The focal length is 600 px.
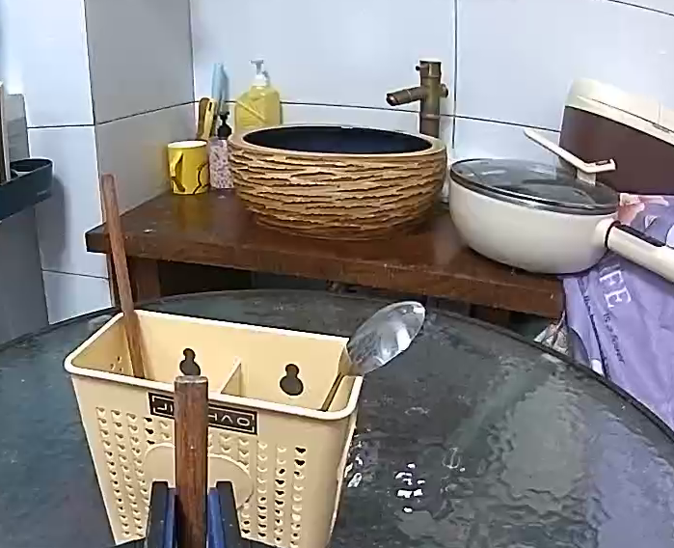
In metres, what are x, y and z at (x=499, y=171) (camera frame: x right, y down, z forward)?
(0.269, -0.168, 0.933)

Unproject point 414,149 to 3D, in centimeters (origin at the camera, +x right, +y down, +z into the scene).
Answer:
(15.5, -24.0, 112.9)

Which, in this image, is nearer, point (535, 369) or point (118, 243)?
point (118, 243)

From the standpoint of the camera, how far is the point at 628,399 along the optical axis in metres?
0.564

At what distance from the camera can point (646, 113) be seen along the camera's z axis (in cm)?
93.3

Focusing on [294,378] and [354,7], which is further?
[354,7]

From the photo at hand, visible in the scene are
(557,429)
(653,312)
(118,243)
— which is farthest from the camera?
(653,312)

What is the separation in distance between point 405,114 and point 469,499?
965 mm

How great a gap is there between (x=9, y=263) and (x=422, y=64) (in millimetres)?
888

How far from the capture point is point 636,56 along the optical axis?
1.083m

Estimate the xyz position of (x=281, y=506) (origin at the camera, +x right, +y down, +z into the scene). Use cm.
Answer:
(-2.4, 11.2, 27.2)

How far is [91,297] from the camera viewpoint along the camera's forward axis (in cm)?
109.6

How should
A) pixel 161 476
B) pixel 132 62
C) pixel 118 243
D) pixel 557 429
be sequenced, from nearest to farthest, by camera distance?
pixel 161 476
pixel 118 243
pixel 557 429
pixel 132 62

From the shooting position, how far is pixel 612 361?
2.507ft

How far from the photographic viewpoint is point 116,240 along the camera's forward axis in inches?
12.23

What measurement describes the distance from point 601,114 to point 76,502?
0.971 meters

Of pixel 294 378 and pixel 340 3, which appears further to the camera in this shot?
pixel 340 3

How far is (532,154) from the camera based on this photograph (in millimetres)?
1209

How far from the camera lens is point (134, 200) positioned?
3.677 feet

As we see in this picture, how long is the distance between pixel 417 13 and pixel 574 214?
600mm

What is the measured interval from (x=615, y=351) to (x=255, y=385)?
0.630 meters

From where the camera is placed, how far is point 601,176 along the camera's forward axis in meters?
0.919

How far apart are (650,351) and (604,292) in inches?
4.49
